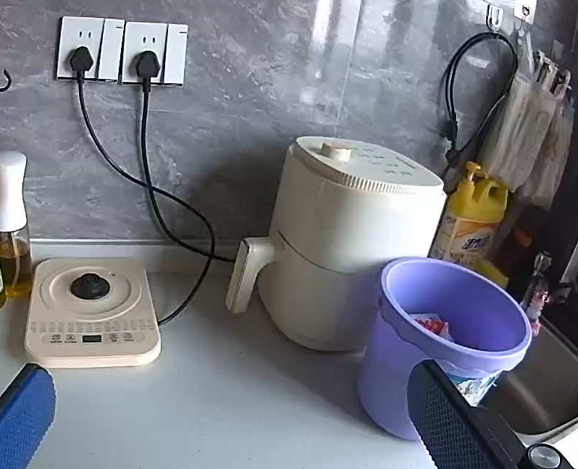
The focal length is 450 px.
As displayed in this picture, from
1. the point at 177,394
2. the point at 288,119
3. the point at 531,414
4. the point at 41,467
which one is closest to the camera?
the point at 41,467

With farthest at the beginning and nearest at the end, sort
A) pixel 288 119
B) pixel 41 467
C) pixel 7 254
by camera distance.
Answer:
pixel 288 119 > pixel 7 254 > pixel 41 467

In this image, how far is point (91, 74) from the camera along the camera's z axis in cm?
53.2

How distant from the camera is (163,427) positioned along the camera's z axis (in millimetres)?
440

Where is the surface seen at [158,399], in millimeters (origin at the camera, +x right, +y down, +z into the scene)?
(-147, 191, 474)

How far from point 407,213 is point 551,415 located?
58.8 cm

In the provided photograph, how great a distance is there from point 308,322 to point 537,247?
626 mm

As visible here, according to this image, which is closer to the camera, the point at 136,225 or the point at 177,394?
the point at 177,394

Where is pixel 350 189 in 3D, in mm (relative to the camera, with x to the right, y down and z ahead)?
(72, -51, 510)

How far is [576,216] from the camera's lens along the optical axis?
0.837 m

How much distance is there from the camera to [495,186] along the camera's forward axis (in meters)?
0.838

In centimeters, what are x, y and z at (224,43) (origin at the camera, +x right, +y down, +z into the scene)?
(-8.6, -27.4, 59.2)

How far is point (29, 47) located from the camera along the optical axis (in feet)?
1.599

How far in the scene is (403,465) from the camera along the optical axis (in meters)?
0.458

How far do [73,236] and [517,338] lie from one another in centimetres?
64.4

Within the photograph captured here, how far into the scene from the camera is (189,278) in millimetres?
712

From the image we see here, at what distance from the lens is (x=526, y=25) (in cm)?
76.5

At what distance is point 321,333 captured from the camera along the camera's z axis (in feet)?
1.941

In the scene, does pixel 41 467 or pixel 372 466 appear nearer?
pixel 41 467

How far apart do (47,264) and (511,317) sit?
65.6 cm

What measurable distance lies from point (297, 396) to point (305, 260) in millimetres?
172

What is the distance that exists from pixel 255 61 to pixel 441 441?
0.615m
